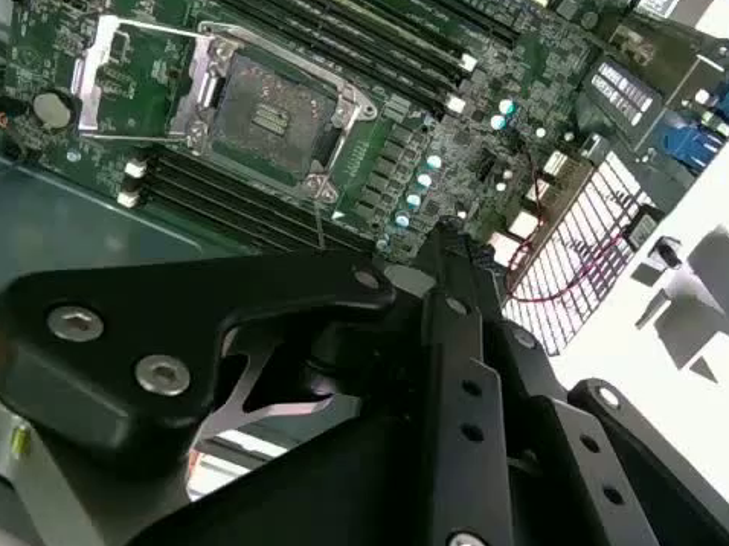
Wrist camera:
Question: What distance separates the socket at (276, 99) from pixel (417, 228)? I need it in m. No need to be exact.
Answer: 0.11m.

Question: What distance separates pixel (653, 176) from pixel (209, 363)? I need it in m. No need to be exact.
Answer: 0.22m.

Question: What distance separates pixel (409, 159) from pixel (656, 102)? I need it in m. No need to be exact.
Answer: 0.15m.

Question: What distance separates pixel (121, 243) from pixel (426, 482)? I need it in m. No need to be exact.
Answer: 0.32m.

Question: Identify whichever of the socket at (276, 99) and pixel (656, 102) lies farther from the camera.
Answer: The socket at (276, 99).

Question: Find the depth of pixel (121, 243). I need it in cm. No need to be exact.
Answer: 36cm.

